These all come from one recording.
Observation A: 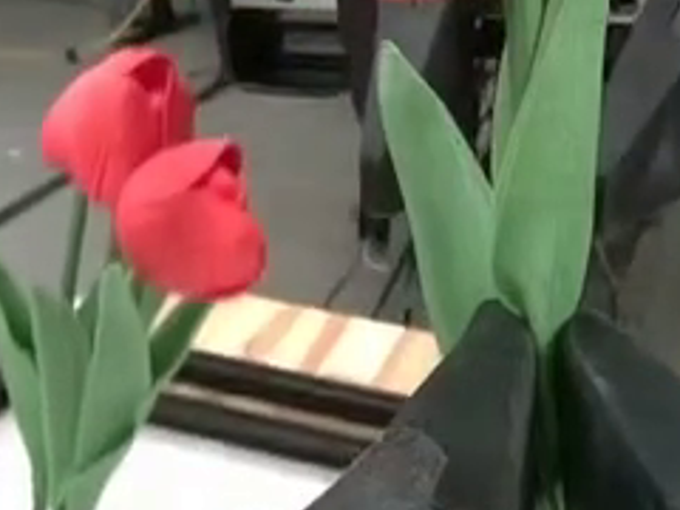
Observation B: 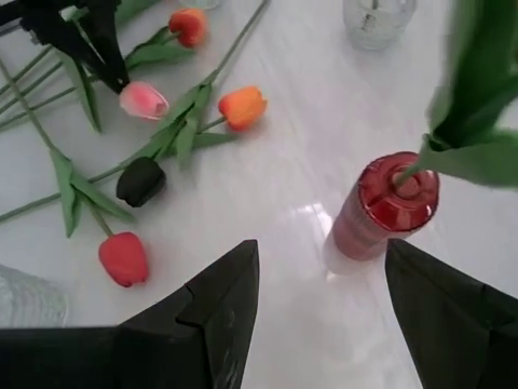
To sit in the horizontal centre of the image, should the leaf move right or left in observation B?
Right
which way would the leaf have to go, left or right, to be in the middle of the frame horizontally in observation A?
Left
